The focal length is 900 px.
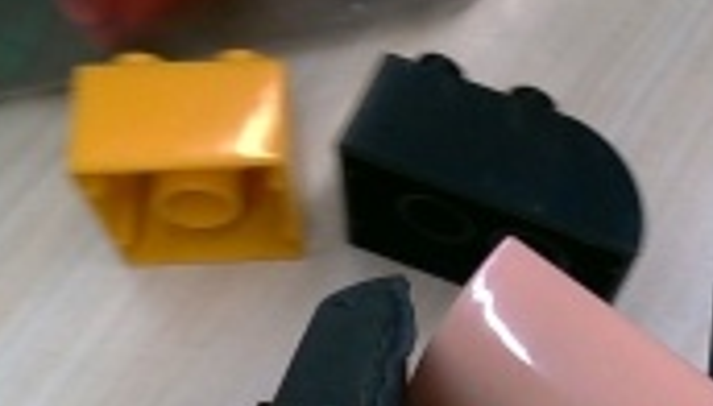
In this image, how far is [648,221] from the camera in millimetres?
164

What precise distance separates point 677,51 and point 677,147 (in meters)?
0.023

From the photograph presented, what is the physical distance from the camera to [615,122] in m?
0.175

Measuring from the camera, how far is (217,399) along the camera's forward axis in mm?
152

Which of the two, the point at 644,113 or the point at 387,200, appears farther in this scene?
the point at 644,113

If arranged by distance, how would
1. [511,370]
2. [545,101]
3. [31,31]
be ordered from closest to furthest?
[511,370], [545,101], [31,31]

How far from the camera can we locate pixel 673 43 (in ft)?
0.604

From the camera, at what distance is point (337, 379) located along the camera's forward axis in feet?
0.271

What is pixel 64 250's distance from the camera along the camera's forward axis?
0.167 metres

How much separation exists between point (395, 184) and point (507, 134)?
1.9cm

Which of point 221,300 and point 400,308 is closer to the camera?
point 400,308

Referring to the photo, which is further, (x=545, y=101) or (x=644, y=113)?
(x=644, y=113)

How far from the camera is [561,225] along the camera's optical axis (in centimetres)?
13.0

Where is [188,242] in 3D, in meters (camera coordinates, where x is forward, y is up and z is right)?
(0.161, -0.007, -0.028)

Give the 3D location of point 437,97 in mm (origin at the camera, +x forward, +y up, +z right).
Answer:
(142, 16, 13)

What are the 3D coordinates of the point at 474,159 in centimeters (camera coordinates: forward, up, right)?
(13.6, 0.6, 1.8)

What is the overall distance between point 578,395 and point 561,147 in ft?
0.189

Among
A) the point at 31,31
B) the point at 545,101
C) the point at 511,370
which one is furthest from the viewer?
the point at 31,31

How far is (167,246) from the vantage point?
162 millimetres

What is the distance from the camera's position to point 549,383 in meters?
0.088

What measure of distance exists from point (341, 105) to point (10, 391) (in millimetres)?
78

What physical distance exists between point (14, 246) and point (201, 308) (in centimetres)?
3.6
